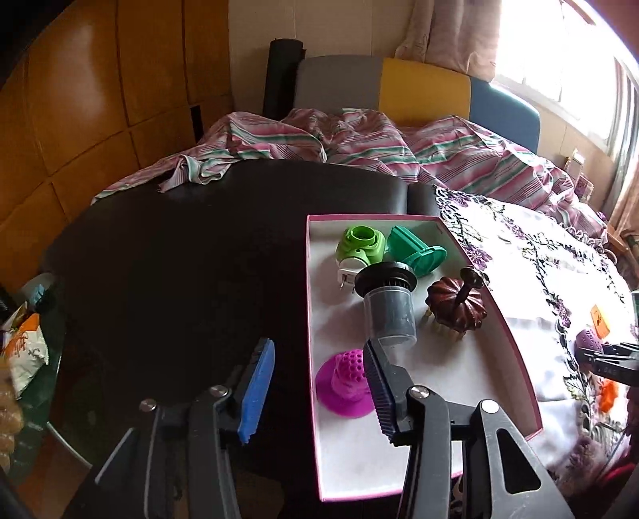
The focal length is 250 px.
Let me know the depth of point <299, 338>. [centimeters] No need to be exact.
Close to 23cm.
So how far away from us is point <176, 351> in this picture? [centimeters] No need to be exact.
Close to 21cm.
Which is the closer of the two, point <435, 271> or point <181, 317>?
Point <181, 317> is nearer the lens.
Along the viewing direction, how far away is point <359, 398>? [centimeters] No need to be exact.
It's 17cm away.
Q: distance between point <382, 107> and point <435, 271>? [centimeters] No need to be exact.
Looks like 86cm.
Tell me which of point <382, 107> and point <347, 413> is more distant from the lens.
Point <382, 107> is more distant.
